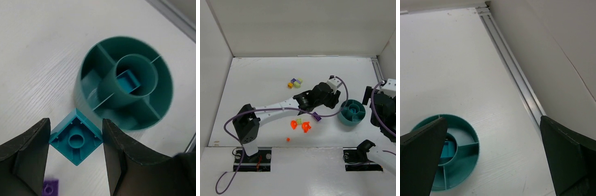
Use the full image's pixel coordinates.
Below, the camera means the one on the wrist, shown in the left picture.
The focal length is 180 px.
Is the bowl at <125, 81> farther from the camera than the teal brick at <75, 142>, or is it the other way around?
The bowl.
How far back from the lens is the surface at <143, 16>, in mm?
~431 mm.
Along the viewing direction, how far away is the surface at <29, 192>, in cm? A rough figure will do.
~9 cm.
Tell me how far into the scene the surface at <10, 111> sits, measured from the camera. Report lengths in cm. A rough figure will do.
~31 cm.
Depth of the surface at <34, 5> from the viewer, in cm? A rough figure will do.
~37 cm.
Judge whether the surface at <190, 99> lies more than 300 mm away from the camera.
Yes.
